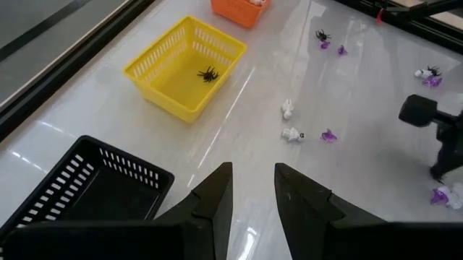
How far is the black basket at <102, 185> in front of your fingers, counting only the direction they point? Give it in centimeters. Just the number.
14.2
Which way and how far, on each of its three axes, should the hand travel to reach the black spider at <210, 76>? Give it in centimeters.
left by 4.9; up by 1.1; forward by 29.3
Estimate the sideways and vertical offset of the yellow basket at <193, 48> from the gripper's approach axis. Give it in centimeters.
left by 7.9; up by 5.5
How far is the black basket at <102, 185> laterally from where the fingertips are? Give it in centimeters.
left by 16.6
